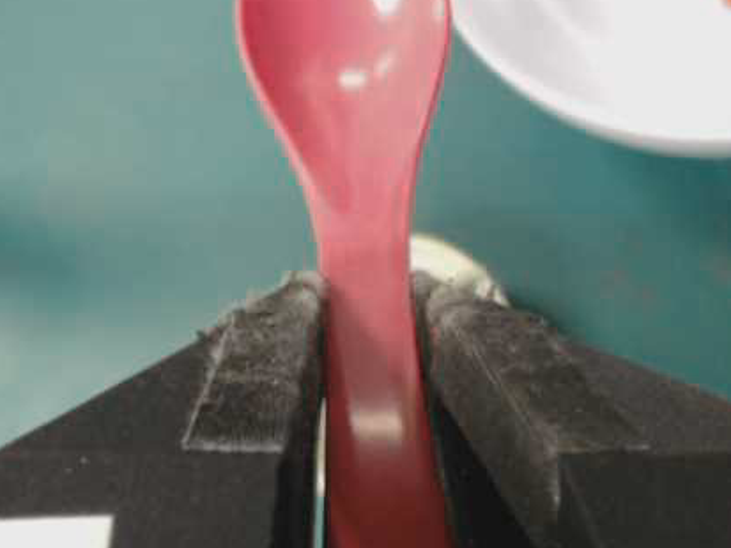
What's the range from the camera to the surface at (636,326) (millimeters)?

317

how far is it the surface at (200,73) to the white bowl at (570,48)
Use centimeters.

12.5

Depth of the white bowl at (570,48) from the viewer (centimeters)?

33.5

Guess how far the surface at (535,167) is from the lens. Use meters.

0.342

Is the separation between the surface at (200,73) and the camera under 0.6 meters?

yes

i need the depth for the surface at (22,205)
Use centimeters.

38.1

